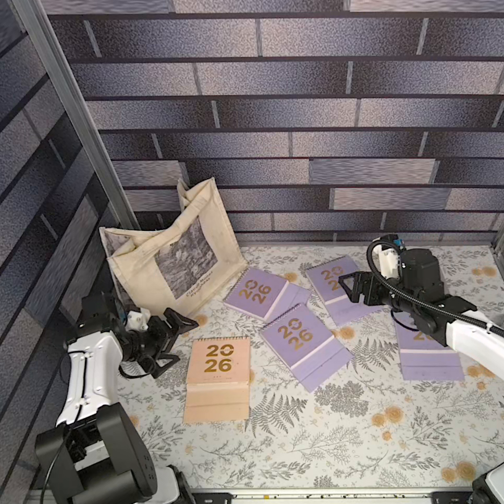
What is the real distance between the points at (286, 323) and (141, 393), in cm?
39.7
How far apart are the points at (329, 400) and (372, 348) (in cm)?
18.4
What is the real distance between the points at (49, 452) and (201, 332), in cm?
62.3
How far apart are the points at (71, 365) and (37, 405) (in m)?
0.382
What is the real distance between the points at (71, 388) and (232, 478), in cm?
44.8
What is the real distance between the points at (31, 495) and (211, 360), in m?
0.448
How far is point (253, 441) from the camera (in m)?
0.849
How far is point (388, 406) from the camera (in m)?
0.897
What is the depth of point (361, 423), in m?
0.875
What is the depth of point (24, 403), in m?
0.757
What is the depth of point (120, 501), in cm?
43.6
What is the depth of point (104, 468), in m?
0.447
